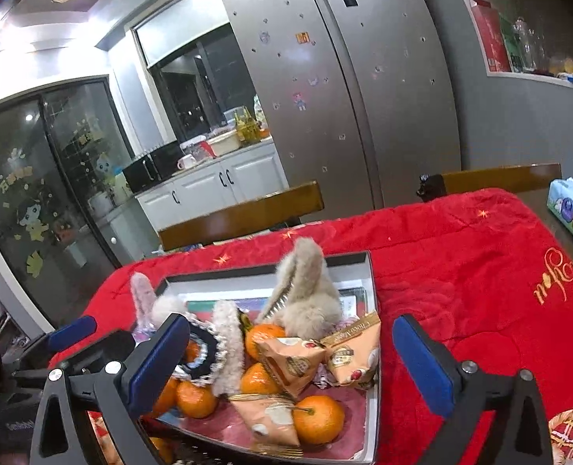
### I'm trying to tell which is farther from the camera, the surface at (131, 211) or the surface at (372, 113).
The surface at (131, 211)

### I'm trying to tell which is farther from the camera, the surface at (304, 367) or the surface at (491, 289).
The surface at (491, 289)

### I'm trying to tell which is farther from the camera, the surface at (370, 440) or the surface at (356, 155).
The surface at (356, 155)

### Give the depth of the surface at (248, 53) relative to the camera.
About 83.5 cm

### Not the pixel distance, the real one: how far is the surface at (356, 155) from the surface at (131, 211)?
About 190.2 cm

